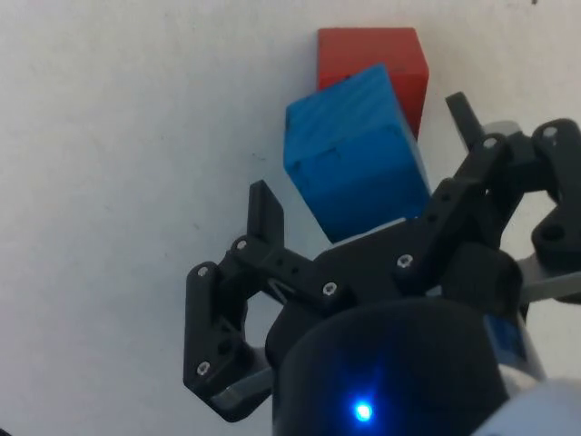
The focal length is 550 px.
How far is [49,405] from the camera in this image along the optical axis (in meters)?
0.54

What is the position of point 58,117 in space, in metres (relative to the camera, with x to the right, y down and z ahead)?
(-0.136, -0.064, 0.323)

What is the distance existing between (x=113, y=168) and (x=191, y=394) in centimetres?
25.7

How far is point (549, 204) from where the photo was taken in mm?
357

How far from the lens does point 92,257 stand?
1.310 ft

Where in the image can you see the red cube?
(386, 68)

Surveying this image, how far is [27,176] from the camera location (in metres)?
0.35

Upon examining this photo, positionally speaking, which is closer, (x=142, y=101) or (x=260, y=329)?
(x=142, y=101)

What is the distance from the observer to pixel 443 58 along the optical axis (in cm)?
29.4

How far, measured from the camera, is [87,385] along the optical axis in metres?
0.51

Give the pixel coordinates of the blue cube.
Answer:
(356, 163)

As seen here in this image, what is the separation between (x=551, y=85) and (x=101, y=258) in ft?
1.02

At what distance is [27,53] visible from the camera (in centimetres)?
29.7

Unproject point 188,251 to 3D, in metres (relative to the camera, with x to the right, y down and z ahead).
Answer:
(-0.074, 0.017, 0.393)

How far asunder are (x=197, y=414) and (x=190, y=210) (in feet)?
0.85

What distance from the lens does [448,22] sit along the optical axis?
0.28m

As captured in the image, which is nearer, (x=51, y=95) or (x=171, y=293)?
(x=51, y=95)

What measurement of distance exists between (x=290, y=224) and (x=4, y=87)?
18.8 centimetres

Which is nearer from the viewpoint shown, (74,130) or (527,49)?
(527,49)
